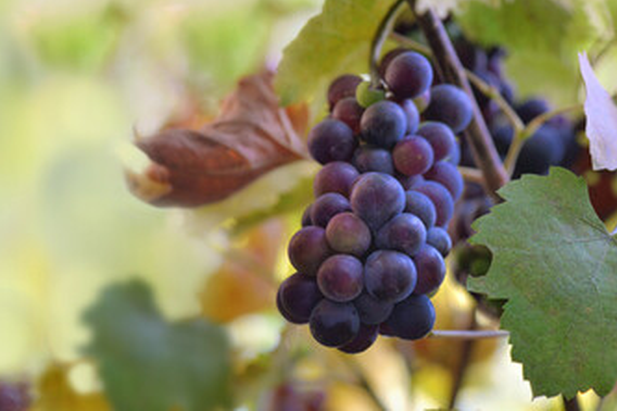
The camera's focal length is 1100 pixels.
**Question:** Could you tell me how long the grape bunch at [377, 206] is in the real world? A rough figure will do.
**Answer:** about 5 inches

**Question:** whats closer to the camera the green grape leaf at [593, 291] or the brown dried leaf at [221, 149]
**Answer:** the green grape leaf

